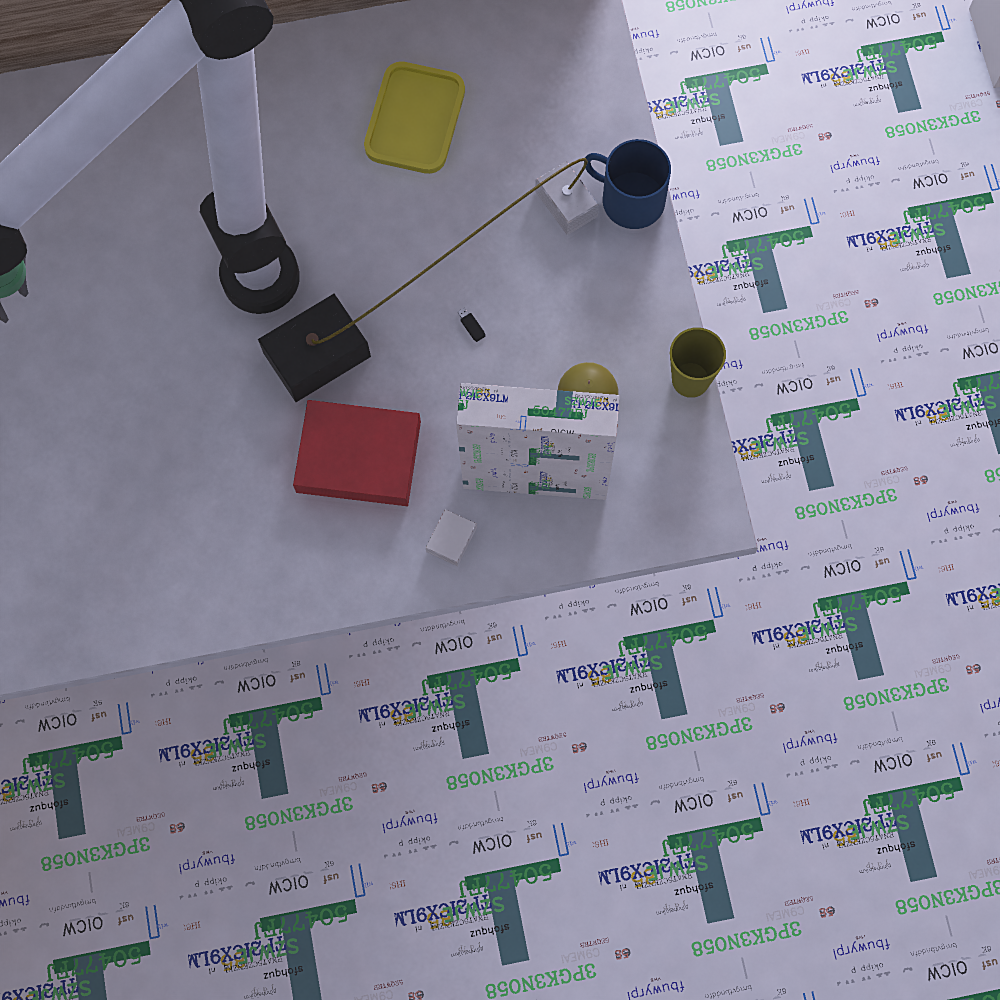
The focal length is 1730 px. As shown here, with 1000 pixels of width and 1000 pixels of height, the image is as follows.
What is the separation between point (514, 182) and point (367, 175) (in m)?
0.215

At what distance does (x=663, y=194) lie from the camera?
2.424m

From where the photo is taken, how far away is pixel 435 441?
2405 mm

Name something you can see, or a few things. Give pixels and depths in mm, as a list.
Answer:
- cup [695,360]: 2420 mm
- box [451,537]: 2341 mm

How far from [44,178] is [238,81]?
0.240m

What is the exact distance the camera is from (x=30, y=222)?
250.6cm

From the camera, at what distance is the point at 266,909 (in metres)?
3.096

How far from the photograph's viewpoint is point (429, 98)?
255.2 centimetres

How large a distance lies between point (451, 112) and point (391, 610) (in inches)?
29.66

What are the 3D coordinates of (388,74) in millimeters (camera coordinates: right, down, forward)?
(-165, -629, 2551)

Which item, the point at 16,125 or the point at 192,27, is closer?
the point at 192,27

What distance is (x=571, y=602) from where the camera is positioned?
127.86 inches

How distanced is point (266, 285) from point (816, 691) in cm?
136.1

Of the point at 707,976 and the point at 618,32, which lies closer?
the point at 618,32

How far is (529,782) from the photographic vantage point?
3154 mm

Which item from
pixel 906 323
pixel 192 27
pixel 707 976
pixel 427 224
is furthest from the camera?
pixel 906 323

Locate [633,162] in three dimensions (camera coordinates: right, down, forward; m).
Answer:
(0.192, -0.485, 2.483)

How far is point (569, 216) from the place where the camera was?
96.54 inches
